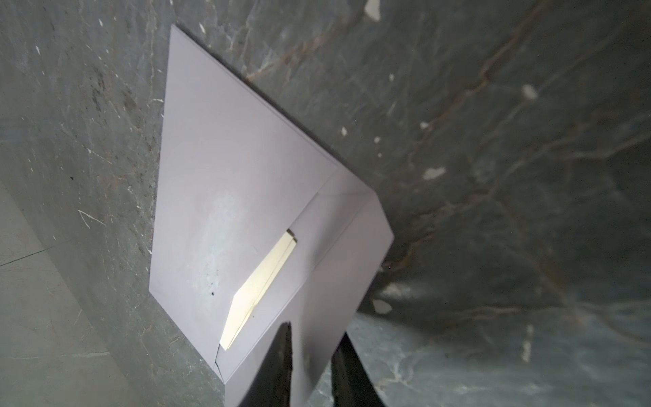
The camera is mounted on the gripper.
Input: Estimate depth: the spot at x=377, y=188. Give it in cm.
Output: About 8 cm
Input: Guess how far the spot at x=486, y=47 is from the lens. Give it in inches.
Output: About 2 in
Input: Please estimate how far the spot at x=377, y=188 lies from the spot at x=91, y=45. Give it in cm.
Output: About 19 cm
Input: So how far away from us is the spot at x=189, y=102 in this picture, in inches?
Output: About 4 in
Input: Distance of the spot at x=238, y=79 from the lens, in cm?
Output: About 9 cm
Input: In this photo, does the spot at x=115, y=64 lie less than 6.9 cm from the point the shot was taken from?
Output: Nope
